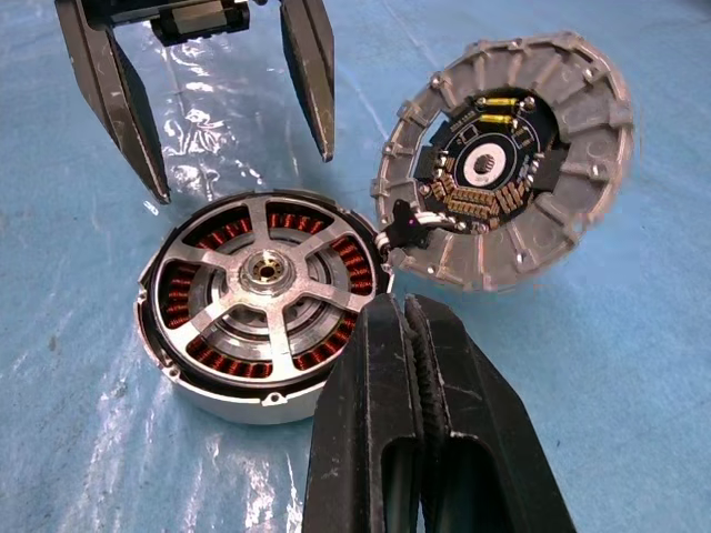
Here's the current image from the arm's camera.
Prompt: How far off is point (377,301) from whoever took this picture in m? Return JSON.
Response: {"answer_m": 0.09}

Prompt: How far off is point (590,376) from whoever took this picture in m? Return JSON.
Response: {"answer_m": 0.18}

Prompt: How far off is point (134,480) from whoever took this picture in m? Return JSON.
Response: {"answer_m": 0.15}

Prompt: How far off is point (183,353) from whoever took this picture in m? Return JSON.
Response: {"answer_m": 0.14}

Prompt: How far off is point (221,468) from whoever took this picture in m? Return JSON.
Response: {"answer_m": 0.16}

